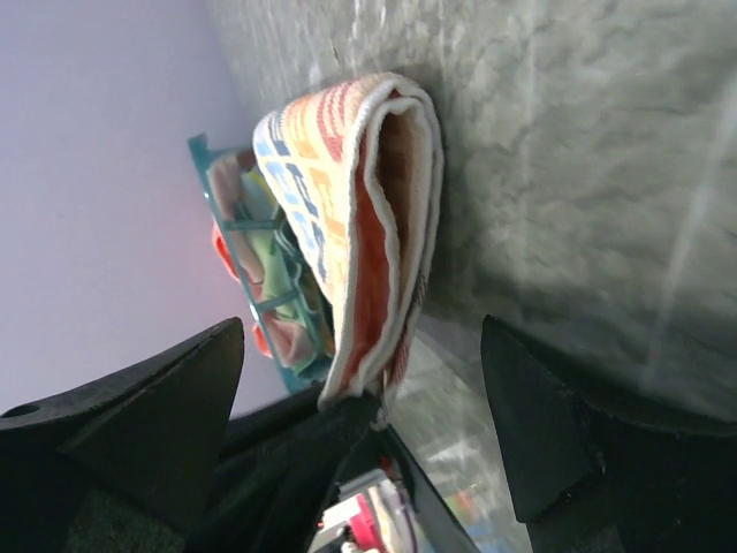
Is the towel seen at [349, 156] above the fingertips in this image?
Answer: yes
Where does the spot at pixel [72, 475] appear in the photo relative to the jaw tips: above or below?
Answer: below
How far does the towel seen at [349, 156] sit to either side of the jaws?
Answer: 0.3cm to the left
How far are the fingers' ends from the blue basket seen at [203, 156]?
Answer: 42.8cm
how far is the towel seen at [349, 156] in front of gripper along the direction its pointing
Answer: 2.8cm
